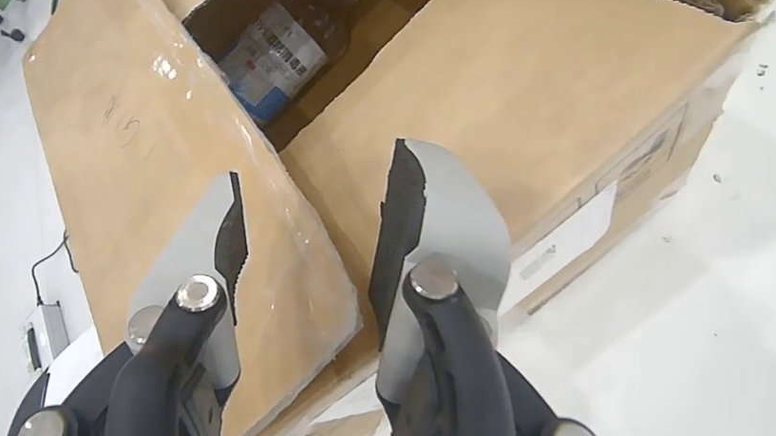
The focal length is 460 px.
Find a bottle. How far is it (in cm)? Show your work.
Location: (301, 34)
Edge pixels: (271, 5), (327, 64)
Size in the image = √((327 − 271)² + (64 − 5)²) = 81 px
Real size ≈ 6.0 cm
Depth = focal length × real size / size in the image = 460 × 6.0 / 81 = 34.1 cm
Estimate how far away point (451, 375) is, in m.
0.07
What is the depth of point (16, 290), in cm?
161.5
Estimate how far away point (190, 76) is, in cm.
19.9
